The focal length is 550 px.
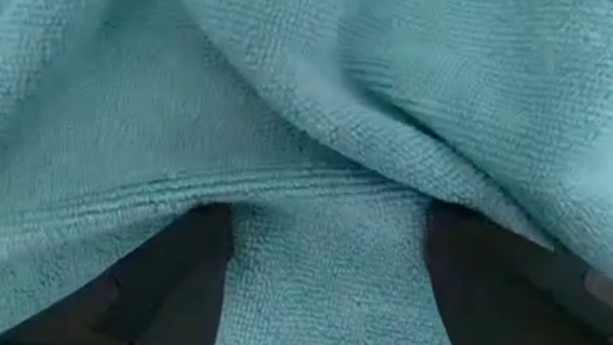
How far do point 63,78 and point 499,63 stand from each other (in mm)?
76

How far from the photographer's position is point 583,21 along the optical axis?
8.9 cm

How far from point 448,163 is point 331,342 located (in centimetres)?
4.1

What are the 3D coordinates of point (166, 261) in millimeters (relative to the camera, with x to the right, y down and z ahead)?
(-20, 12, 76)

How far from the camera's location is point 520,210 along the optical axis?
9.8 centimetres

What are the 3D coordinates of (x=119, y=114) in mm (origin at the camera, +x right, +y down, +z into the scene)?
(-34, -11, 97)

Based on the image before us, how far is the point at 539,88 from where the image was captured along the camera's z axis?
9.2 centimetres

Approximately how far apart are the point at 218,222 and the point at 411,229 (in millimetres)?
35

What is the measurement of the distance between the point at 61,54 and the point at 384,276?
2.81 inches

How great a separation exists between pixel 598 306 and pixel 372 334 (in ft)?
0.16

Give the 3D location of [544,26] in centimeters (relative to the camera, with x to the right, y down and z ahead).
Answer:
(4.0, -2.4, 9.1)

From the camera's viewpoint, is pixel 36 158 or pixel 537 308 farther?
pixel 36 158

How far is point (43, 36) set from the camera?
89mm

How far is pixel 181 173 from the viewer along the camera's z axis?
0.323 ft

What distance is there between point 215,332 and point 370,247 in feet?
0.10

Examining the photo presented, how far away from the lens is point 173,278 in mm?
72

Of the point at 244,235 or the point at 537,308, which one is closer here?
the point at 537,308

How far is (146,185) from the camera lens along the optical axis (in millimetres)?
98

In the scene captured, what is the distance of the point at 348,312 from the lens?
107 millimetres

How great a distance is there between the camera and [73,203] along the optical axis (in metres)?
0.10
